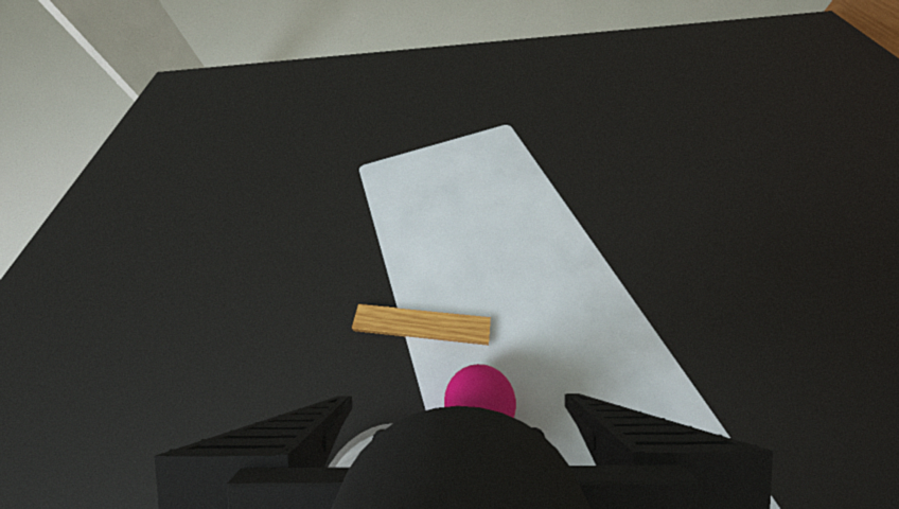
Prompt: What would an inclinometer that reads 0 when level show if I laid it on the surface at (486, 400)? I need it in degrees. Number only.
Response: 10

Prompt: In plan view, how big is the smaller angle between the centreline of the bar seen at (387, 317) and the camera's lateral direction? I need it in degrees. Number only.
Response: 7

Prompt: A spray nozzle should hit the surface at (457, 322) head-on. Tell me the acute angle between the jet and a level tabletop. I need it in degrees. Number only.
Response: 90

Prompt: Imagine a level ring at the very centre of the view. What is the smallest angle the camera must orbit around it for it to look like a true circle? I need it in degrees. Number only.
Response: 32

